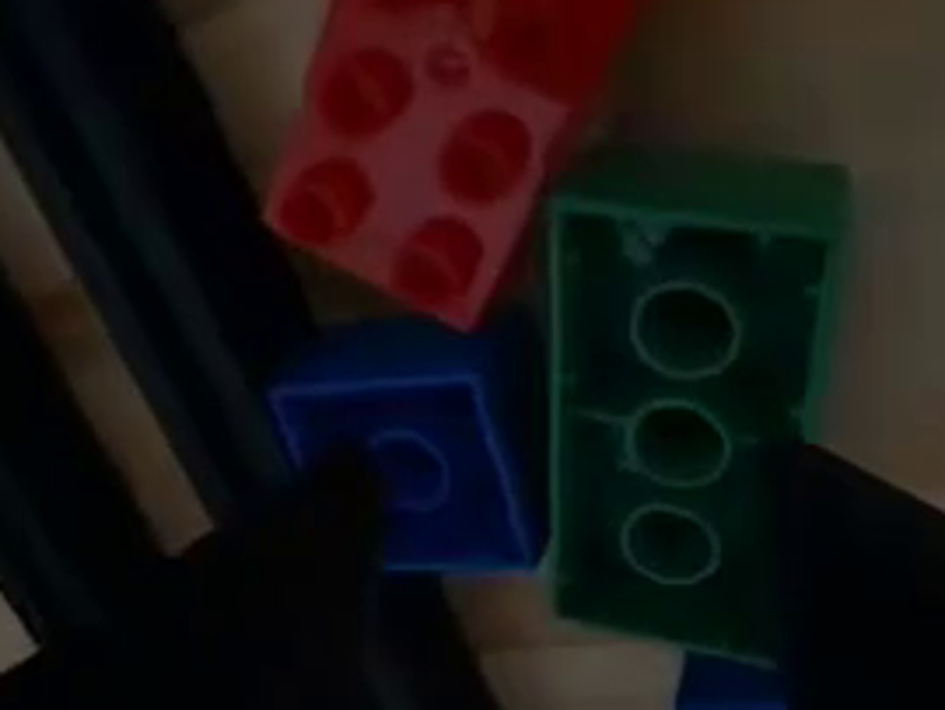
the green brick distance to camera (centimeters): 13
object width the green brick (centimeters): 3
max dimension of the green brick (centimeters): 6
